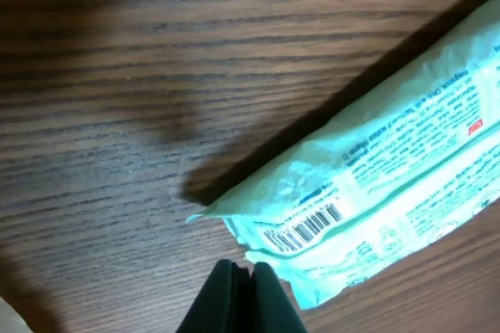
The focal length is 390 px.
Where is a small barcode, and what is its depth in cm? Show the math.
Position in the image: (290, 239)
Edges: (273, 244), (341, 215)
Apparent size = √((341 - 273)² + (244 - 215)²) = 74 px
Actual size ≈ 2.2 cm
Depth = focal length · actual size / apparent size = 390 · 2.2 / 74 = 11.6 cm
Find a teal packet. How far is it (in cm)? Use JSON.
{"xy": [427, 148], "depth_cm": 10.9}
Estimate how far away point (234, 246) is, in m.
0.14
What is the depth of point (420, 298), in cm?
22.1
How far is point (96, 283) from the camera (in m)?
0.13
